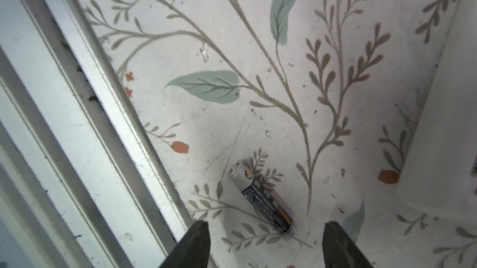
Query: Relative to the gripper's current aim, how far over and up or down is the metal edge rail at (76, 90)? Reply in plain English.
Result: Just 89 millimetres to the left and 50 millimetres up.
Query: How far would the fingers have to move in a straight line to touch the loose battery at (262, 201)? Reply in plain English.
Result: About 16 millimetres straight-line.
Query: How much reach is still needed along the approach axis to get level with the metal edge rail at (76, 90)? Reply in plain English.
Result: Approx. 35 millimetres.
